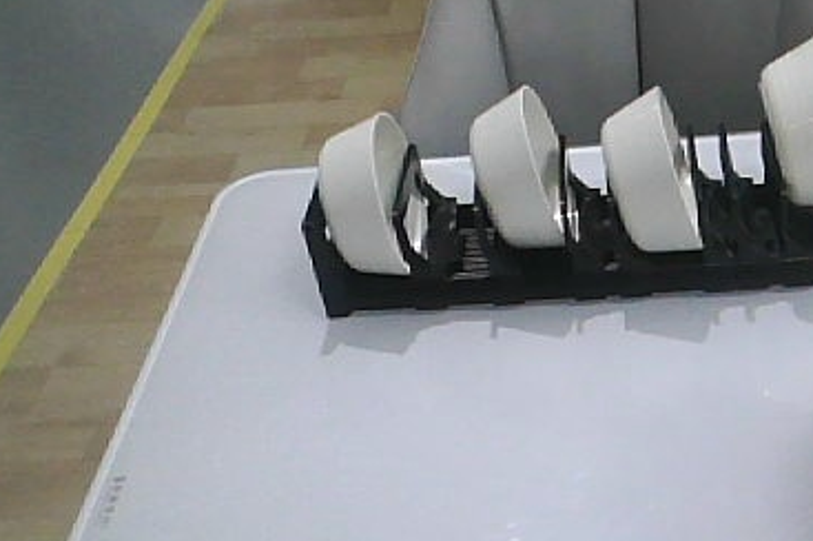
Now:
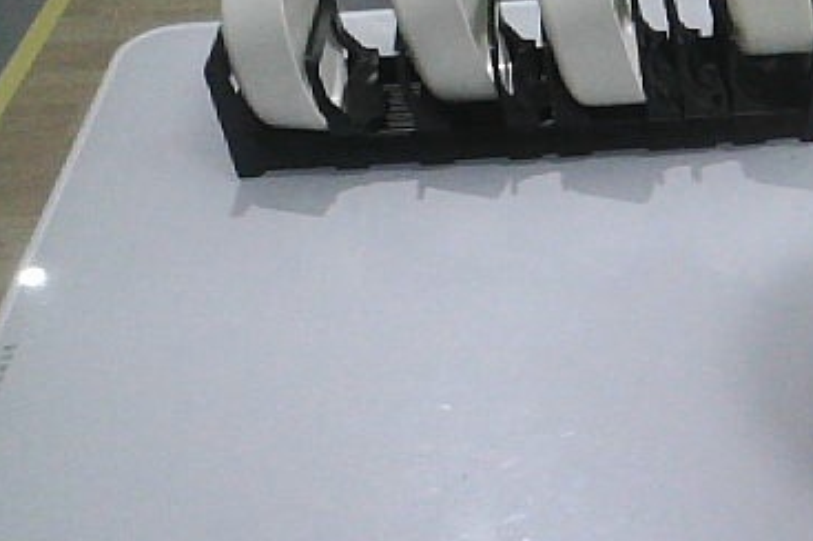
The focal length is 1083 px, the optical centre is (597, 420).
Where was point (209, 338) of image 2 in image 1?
[299, 470]
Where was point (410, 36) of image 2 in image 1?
[487, 190]
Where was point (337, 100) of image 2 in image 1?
[419, 247]
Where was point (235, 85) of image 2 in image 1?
[328, 235]
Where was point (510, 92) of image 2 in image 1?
[576, 238]
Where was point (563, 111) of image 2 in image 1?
[625, 256]
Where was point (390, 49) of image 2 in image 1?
[468, 199]
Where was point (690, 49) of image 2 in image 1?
[743, 200]
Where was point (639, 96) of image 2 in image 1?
[696, 243]
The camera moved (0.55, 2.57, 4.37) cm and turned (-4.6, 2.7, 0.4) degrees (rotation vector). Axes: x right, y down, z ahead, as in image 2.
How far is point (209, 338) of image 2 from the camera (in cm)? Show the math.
Same point in image 1: (299, 470)
Lens distortion: small
Without the rotation = (299, 470) rotated by (4.6, -2.7, -0.4) degrees = (244, 385)
Disparity in y = 385 - 338 = 47 px
Pixels from centre = 385 - 420 = -35 px
Depth = (focal length * move down - pixels from centre * move ahead) / disparity = (1083 * 2.57 - (-35) * 4.37) / 47 = (2783.31 - (-152.95)) / 47 = 2936.26 / 47 = 62.5 cm
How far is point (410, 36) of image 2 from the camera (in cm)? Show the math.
Same point in image 1: (487, 190)
Lens distortion: small
Without the rotation = (487, 190) rotated by (4.6, -2.7, -0.4) degrees = (430, 97)
Disparity in y = 97 - 36 = 61 px
Pixels from centre = 97 - 420 = -323 px
Depth = (focal length * move down - pixels from centre * move ahead) / disparity = (1083 * 2.57 - (-323) * 4.37) / 61 = (2783.31 - (-1411.51)) / 61 = 4194.82 / 61 = 68.8 cm
